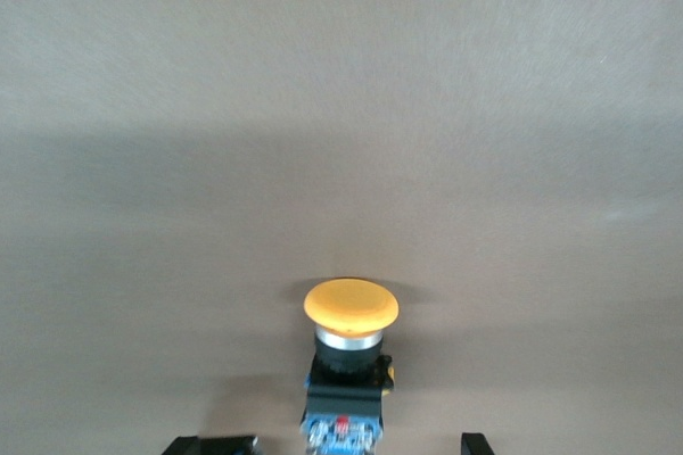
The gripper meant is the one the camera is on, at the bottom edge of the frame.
Q: Work out whether, in its camera frame, the gripper shifts up or down to point straight at the yellow button.
A: up
Q: What's the along-axis gap between the gripper tips and the yellow button, in cm? No need to be exact. Don't use digits.
A: two centimetres
